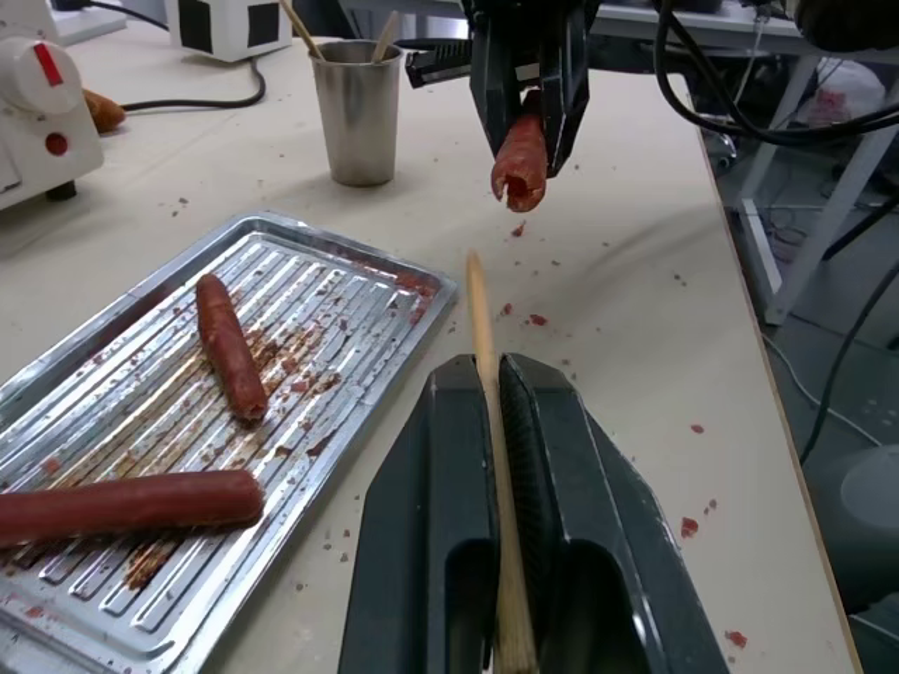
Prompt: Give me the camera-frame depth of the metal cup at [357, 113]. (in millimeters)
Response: 373 mm

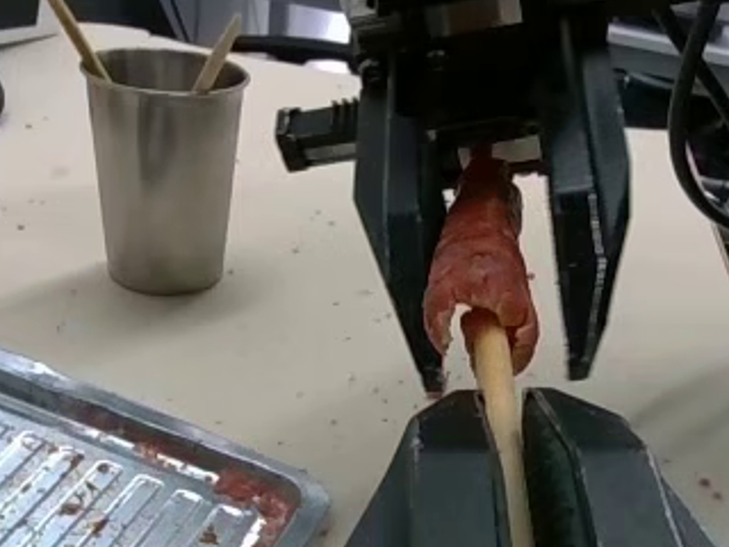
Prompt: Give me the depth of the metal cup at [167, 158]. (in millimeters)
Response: 345 mm

